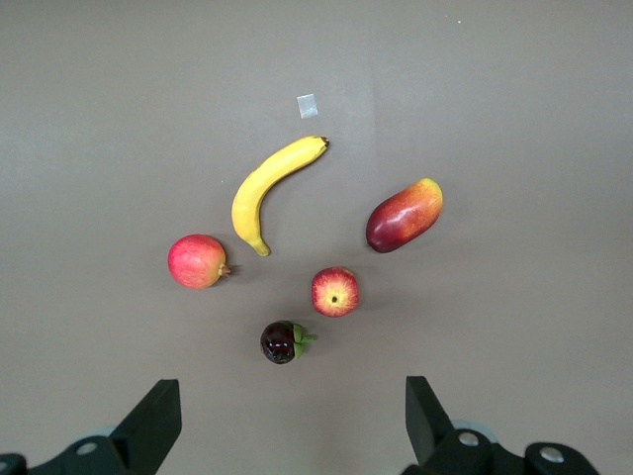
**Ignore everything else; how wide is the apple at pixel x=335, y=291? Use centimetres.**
6.4cm.

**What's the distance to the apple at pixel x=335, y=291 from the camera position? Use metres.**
0.520m.

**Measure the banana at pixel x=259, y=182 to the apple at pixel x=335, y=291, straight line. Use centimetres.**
18.0cm.

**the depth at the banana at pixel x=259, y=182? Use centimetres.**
52.0cm.

